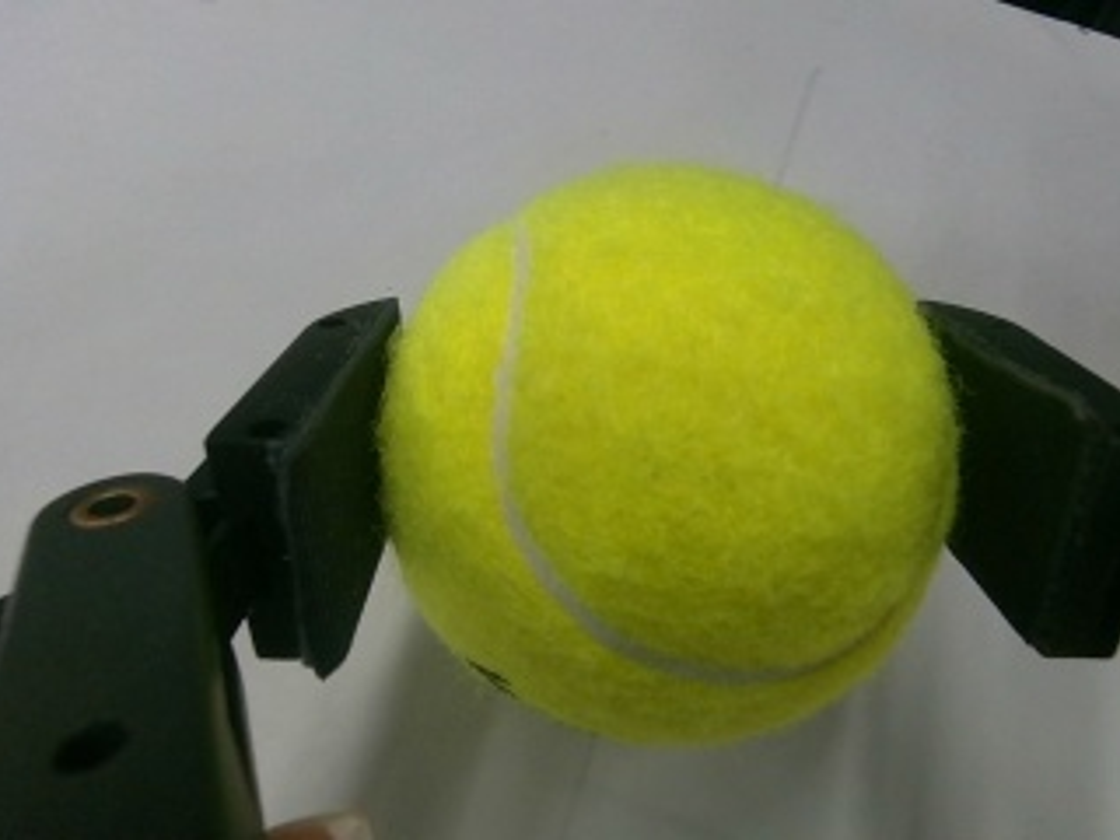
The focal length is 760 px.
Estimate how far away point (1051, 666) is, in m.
0.139
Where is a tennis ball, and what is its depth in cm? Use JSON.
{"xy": [670, 418], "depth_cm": 6.1}
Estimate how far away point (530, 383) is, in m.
0.064
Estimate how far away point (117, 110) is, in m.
0.169
